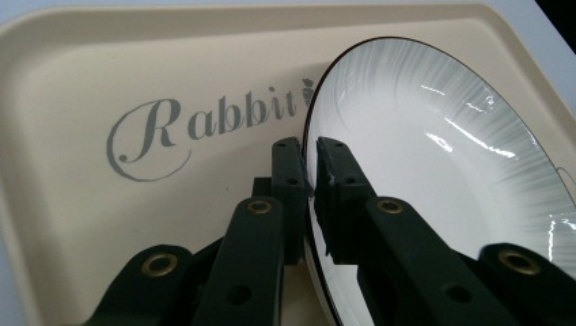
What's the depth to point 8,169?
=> 8.7 cm.
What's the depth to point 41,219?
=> 8.8 cm.
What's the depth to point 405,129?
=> 16.8 cm.
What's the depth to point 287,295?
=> 11.1 cm.
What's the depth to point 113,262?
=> 9.3 cm.
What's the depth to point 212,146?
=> 12.1 cm.
